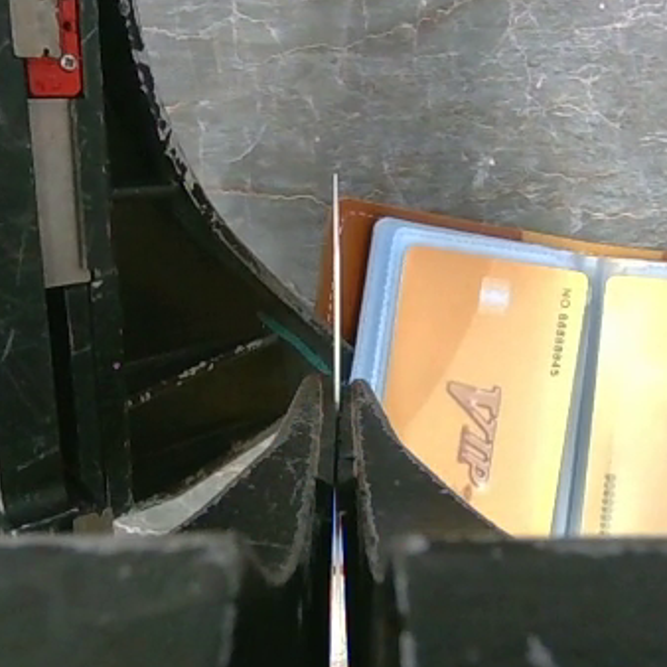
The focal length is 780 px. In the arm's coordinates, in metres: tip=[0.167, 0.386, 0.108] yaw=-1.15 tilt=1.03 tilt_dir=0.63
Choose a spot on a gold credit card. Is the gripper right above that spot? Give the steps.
Gold credit card: pixel (484, 340)
Going straight down, the gripper lands at: (410, 397)
Gap right in the image ≈ 0.019 m
Gap up in the image ≈ 0.016 m
Image right, in the arm's axes = (cos(yaw), sin(yaw)) = (cos(-1.15), sin(-1.15)) = (0.408, -0.913)
Image up, in the arm's axes = (-sin(yaw), cos(yaw)) = (0.913, 0.408)
Move = gap right * image right + gap up * image up = 0.019 * (0.408, -0.913) + 0.016 * (0.913, 0.408) = (0.022, -0.011) m
Goal = tip + move = (0.167, 0.386) + (0.022, -0.011) = (0.189, 0.375) m
Distance to move = sqrt(0.022^2 + (-0.011)^2) = 0.025 m
Lined up (within 0.02 m)? 0.025 >= 0.02, so no
